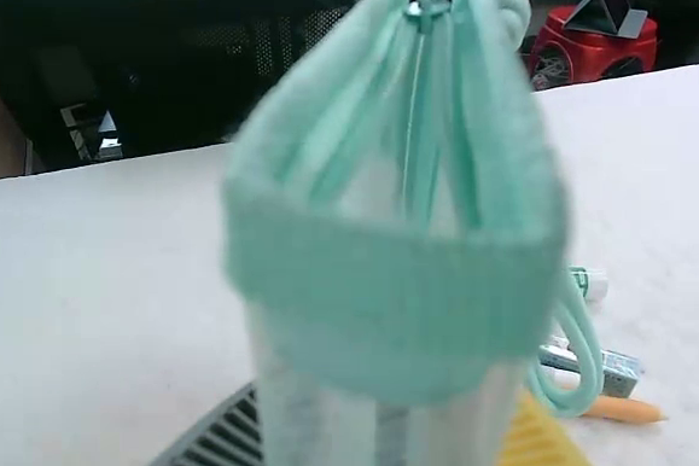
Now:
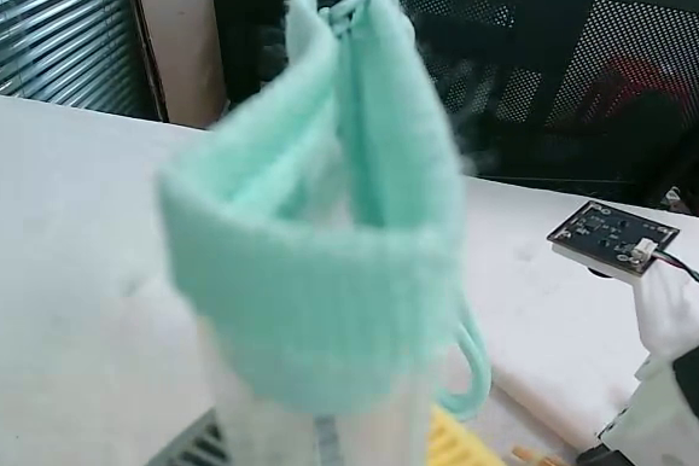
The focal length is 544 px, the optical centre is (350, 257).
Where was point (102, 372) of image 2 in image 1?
out of view
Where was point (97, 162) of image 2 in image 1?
out of view
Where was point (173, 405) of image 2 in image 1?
out of view
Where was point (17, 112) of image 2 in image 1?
out of view
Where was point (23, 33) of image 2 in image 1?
out of view
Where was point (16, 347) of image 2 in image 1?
out of view
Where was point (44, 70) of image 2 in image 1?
out of view
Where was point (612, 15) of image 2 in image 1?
out of view
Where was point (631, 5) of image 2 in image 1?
out of view
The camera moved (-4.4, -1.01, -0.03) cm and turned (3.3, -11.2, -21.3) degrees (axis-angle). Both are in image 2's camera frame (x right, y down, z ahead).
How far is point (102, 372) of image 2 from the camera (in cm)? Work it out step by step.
Same point in image 1: out of view, so can't triangulate
Depth ≈ 29.4 cm
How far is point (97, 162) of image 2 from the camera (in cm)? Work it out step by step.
Same point in image 1: out of view, so can't triangulate
Depth ≈ 43.8 cm
